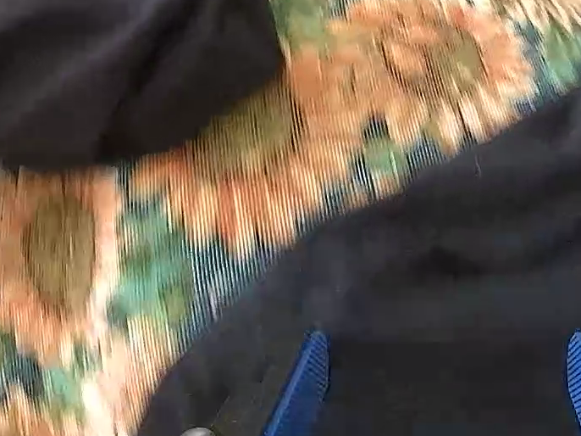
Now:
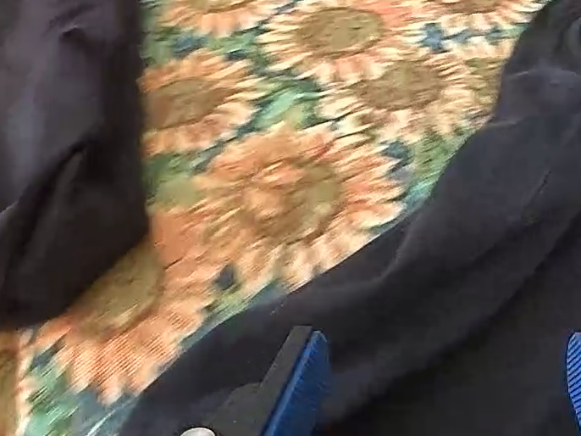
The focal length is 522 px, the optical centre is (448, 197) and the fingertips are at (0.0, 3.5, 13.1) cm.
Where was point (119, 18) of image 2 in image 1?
out of view
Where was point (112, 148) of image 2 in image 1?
out of view
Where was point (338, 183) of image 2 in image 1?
[477, 51]
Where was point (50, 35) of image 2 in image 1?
out of view
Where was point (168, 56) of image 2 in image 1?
out of view
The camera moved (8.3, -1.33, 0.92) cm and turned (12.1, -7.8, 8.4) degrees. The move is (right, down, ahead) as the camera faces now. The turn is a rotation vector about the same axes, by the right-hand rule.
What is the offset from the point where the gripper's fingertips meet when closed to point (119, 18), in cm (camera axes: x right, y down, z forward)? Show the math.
Same point in image 1: out of view, so can't triangulate
Estimated depth ≈ 21.7 cm
Right of the camera ≈ -16.8 cm
Down from the camera ≈ -9.2 cm
Offset = (right, down, depth) - fingertips = (-16.8, -9.2, 21.7) - (0.0, 3.5, 13.1) = (-16.8, -12.7, 8.6) cm
Between the fingers? no
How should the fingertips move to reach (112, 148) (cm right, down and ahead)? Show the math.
Same point in image 1: out of view, so can't triangulate
Estimated depth ≈ 18.5 cm
Right of the camera ≈ -14.1 cm
Down from the camera ≈ -2.1 cm
Offset = (right, down, depth) - fingertips = (-14.1, -2.1, 18.5) - (0.0, 3.5, 13.1) = (-14.1, -5.6, 5.4) cm
Between the fingers? no
